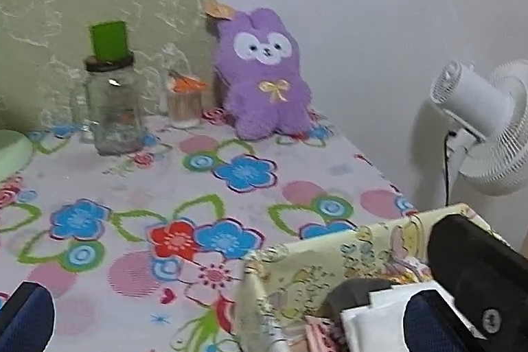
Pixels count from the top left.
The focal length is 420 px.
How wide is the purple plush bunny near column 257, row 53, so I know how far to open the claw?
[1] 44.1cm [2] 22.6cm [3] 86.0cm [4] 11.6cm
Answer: 4
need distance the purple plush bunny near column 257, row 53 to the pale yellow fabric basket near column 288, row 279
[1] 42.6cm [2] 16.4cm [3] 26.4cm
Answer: 1
